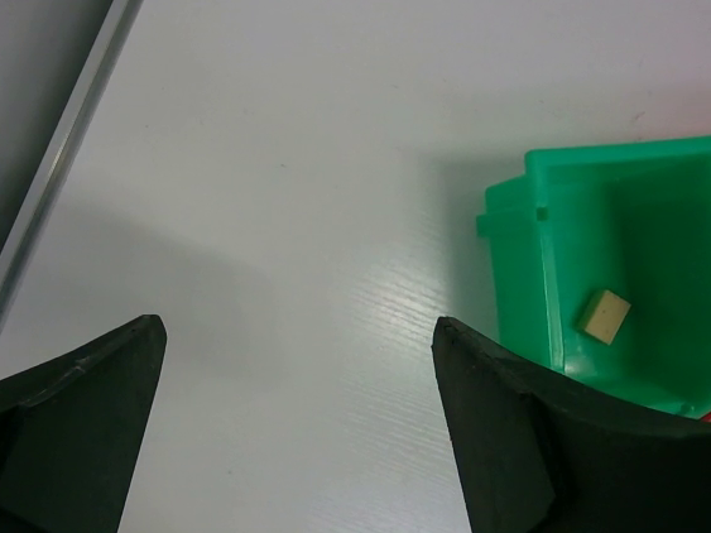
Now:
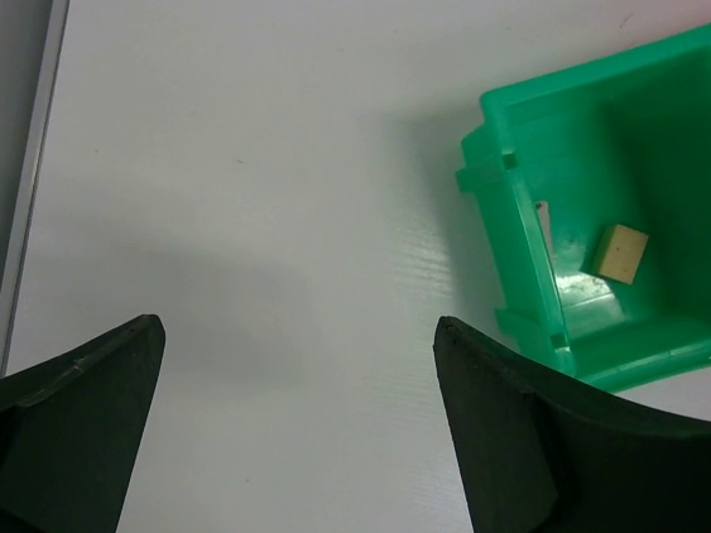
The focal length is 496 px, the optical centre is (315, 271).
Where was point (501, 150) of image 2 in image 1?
[536, 203]
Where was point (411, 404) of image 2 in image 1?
[398, 421]
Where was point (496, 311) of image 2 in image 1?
hidden
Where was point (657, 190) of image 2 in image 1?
[643, 266]
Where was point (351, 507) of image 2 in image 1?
[325, 511]
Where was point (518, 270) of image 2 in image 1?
[526, 312]
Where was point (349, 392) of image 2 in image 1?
[343, 400]
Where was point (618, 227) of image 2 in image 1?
[606, 293]
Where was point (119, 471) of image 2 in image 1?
on the gripper
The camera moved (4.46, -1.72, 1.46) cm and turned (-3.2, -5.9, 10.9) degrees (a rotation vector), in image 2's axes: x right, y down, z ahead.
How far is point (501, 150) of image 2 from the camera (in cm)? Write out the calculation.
Same point in image 1: (536, 203)
Lens distortion: small
Corrected for the turn = (536, 203) rotated by (3.2, 5.9, -10.9) degrees = (582, 122)
Disparity in x = 582 − 501 = 81 px
Pixels from centre = 582 − 315 = 267 px
Depth = (focal length × move right − pixels from centre × move ahead) / disparity = (496 × 4.46 − 267 × 1.46) / 81 = (2212.16 − 389.82) / 81 = 1822.34 / 81 = 22.5 cm
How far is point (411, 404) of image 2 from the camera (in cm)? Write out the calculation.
Same point in image 1: (398, 421)
Lens distortion: small
Corrected for the turn = (398, 421) rotated by (3.2, 5.9, -10.9) degrees = (475, 371)
Disparity in x = 475 − 411 = 64 px
Pixels from centre = 475 − 315 = 160 px
Depth = (focal length × move right − pixels from centre × move ahead) / disparity = (496 × 4.46 − 160 × 1.46) / 64 = (2212.16 − 233.6) / 64 = 1978.56 / 64 = 30.9 cm
